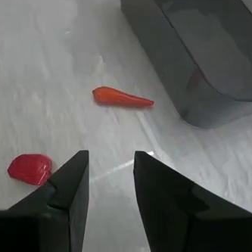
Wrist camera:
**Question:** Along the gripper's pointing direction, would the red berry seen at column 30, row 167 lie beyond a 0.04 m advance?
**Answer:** yes

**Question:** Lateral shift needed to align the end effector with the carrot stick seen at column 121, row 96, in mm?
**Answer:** right 18 mm

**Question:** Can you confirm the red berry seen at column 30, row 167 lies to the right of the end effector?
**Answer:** no

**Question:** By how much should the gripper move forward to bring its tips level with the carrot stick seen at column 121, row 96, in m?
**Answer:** 0.130 m

